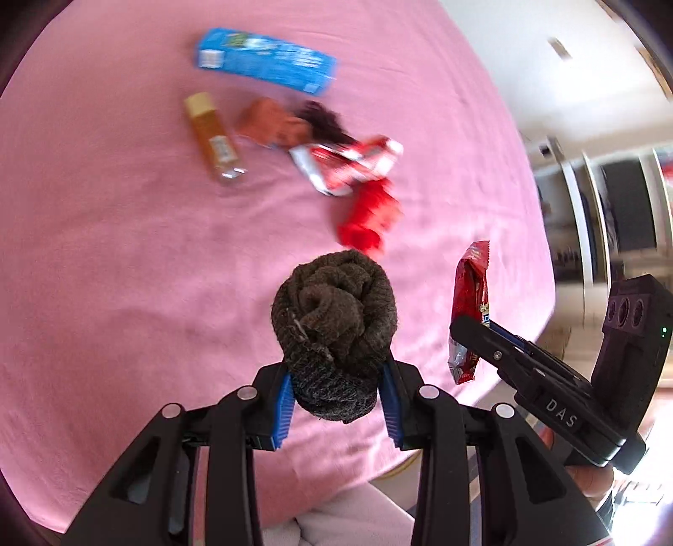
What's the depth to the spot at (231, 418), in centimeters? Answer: 6.3 cm.
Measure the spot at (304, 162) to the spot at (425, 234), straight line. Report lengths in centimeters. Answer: 19.6 cm.
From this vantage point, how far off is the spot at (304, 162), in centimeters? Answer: 25.7 cm.
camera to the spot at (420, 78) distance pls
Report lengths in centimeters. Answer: 38.4 cm.
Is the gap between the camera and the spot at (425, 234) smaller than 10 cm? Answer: No.
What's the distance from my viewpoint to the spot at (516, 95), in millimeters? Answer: 1086 mm.
